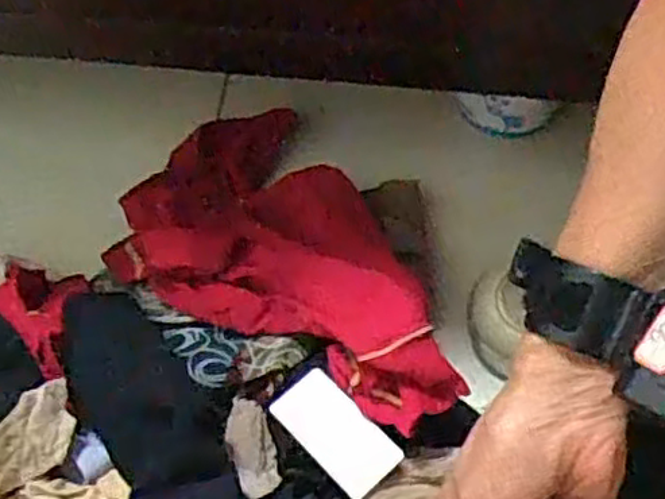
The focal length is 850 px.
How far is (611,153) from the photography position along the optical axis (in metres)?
0.362

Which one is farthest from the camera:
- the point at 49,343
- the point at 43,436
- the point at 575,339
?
the point at 49,343

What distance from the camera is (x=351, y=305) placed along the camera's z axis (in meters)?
0.521

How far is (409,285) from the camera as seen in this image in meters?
0.541

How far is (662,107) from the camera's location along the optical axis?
346 millimetres

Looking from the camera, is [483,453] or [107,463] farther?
[107,463]

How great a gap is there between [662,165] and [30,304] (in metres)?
0.432

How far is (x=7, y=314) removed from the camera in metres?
0.560

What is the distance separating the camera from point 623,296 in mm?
366

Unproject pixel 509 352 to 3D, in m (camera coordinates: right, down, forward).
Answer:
(0.122, 0.071, 0.583)

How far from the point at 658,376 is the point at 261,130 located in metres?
0.434

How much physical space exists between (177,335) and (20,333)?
0.098 metres

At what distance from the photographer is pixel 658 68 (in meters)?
0.346

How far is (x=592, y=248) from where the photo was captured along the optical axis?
0.369 m

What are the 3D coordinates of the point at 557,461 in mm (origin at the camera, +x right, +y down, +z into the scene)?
(99, 93, 371)

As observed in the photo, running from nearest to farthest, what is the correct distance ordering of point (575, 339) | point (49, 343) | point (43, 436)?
point (575, 339), point (43, 436), point (49, 343)

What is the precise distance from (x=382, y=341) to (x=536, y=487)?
14.7 centimetres

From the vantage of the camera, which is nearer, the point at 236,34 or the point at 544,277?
the point at 544,277

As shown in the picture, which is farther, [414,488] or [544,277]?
[414,488]

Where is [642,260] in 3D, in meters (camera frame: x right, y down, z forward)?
(0.133, 0.005, 0.361)

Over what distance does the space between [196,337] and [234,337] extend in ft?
0.091

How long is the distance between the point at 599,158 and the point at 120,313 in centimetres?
35.3

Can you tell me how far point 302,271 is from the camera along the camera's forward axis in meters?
0.552
